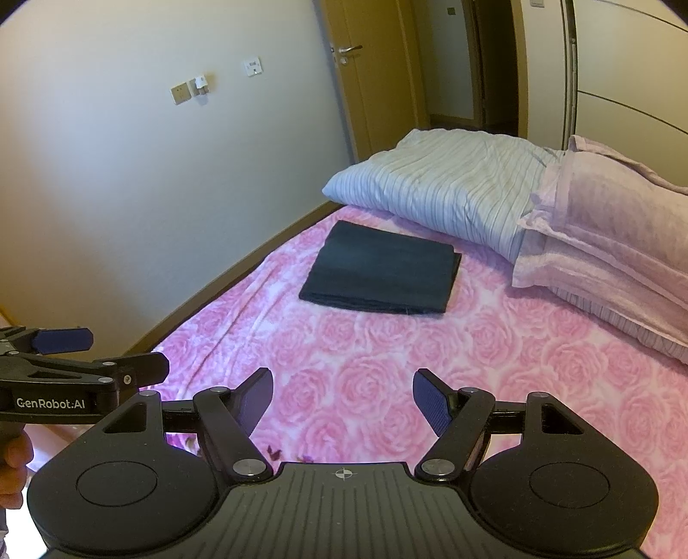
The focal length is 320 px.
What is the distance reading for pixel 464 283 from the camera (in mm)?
631

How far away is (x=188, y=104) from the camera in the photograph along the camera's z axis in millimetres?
1238

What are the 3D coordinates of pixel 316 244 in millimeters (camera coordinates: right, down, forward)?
(-73, -136, 789)

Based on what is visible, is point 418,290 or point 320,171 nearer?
point 418,290

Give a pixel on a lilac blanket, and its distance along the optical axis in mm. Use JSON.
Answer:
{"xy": [611, 232], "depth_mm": 456}

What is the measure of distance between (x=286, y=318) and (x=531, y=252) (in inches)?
20.97

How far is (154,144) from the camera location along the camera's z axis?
1.212 meters

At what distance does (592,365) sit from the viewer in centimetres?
43.6

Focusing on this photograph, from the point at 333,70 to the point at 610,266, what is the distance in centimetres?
205.6

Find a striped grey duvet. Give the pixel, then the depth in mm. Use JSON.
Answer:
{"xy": [443, 185], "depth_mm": 732}

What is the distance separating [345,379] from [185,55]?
1.620 m

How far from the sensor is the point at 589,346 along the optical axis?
46.1 centimetres

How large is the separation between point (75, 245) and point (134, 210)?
0.353m

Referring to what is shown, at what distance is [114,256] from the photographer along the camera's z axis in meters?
1.286

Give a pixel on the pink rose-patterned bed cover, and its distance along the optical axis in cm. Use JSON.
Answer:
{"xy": [495, 366], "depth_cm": 48.8}

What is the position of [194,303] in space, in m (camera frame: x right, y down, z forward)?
(-0.917, 0.032, 1.792)

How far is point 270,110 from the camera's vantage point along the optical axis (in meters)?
1.611

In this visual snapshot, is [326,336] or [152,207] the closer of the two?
[326,336]

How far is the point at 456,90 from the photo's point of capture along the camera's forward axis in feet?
8.697

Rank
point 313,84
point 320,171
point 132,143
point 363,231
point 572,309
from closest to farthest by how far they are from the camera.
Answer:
point 572,309, point 363,231, point 132,143, point 313,84, point 320,171
